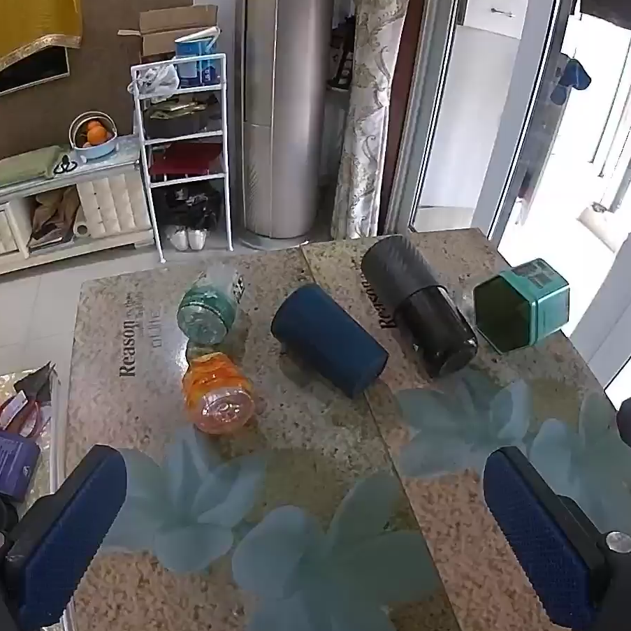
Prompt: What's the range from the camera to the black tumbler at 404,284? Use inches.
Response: approx. 18.7 inches

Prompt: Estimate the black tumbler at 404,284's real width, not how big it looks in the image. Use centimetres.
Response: approx. 6.7 centimetres

